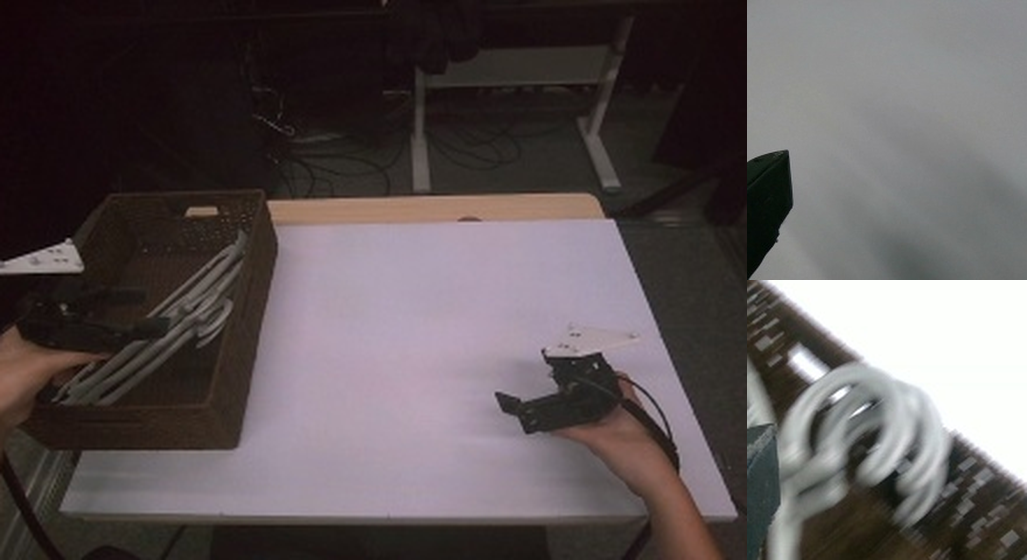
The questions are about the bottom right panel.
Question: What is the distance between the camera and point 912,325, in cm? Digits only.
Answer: 42.5

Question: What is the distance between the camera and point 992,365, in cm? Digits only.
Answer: 40.4

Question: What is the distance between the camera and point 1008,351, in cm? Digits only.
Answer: 42.1

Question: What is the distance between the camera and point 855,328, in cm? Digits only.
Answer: 40.8

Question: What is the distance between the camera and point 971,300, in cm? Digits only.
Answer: 47.2

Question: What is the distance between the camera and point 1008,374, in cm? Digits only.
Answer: 39.9

